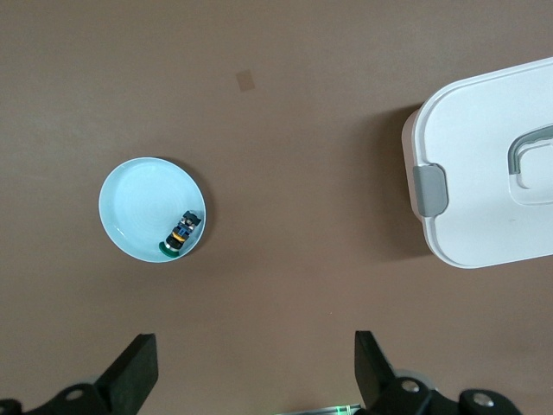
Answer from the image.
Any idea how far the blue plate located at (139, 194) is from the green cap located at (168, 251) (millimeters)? 112 millimeters
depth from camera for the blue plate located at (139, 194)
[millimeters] 582 millimeters
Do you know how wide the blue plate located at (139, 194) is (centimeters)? 18.5 centimeters
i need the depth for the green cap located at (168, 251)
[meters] 0.573 meters
